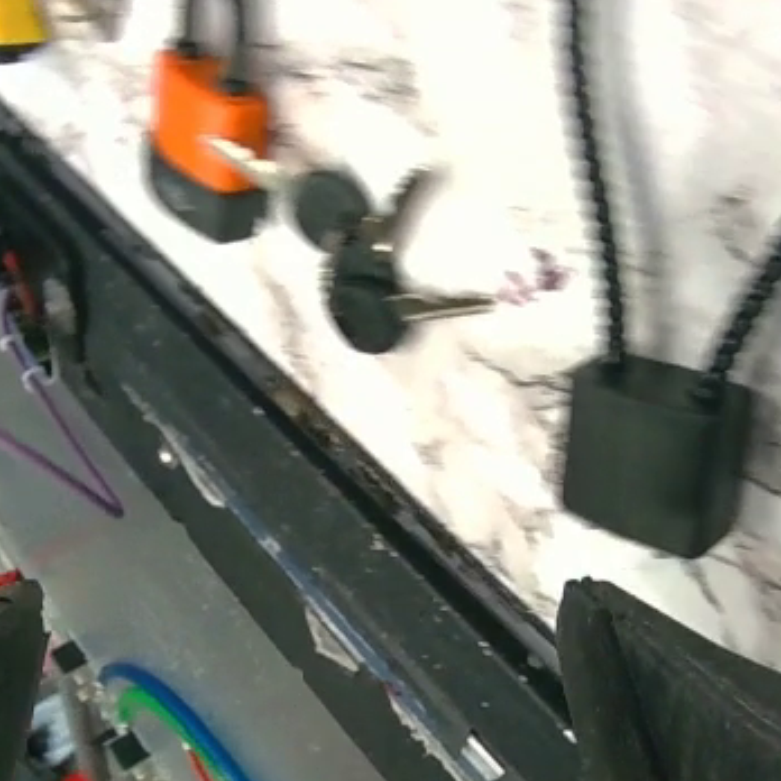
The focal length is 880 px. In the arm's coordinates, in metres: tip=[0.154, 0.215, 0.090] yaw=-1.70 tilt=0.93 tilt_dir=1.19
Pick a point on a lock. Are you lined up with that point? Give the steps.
Lock: pixel (207, 95)
Where the gripper would land if lowered vertically: (569, 457)
Offset right in the image ≈ -0.137 m
Offset up in the image ≈ 0.044 m
Image right, in the arm's axes = (cos(yaw), sin(yaw)) = (cos(-1.70), sin(-1.70)) = (-0.129, -0.992)
Image up, in the arm's axes = (-sin(yaw), cos(yaw)) = (0.992, -0.129)
Move = offset right * image right + offset up * image up = -0.137 * (-0.129, -0.992) + 0.044 * (0.992, -0.129) = (0.061, 0.130) m
New position = tip + move = (0.154, 0.215) + (0.061, 0.130) = (0.215, 0.345) m
Distance to move = sqrt(0.061^2 + 0.130^2) = 0.144 m
Lined up (within 0.02 m)? 0.144 >= 0.02, so no
